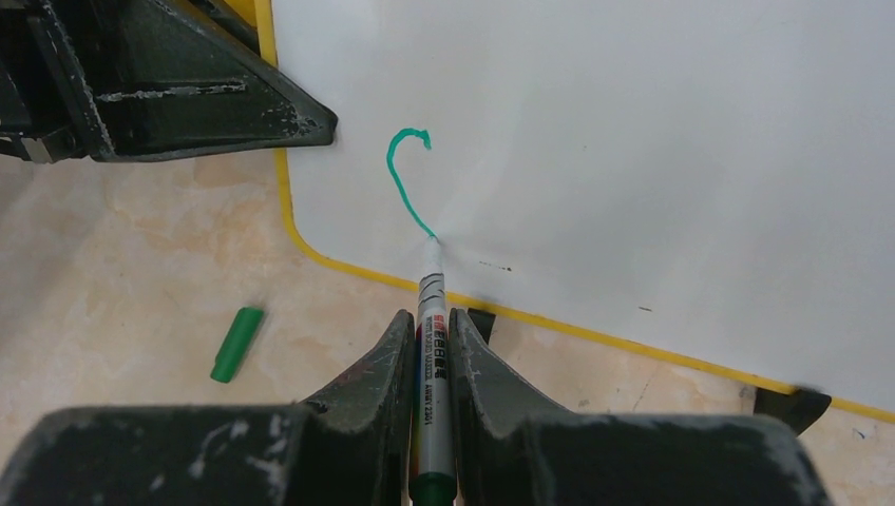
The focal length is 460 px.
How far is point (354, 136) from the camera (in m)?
0.187
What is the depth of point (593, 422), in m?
0.034
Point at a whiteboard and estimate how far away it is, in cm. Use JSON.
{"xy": [650, 183], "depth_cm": 16.9}
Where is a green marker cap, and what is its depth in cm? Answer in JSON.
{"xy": [234, 347], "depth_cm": 24.7}
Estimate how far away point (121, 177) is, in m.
0.277
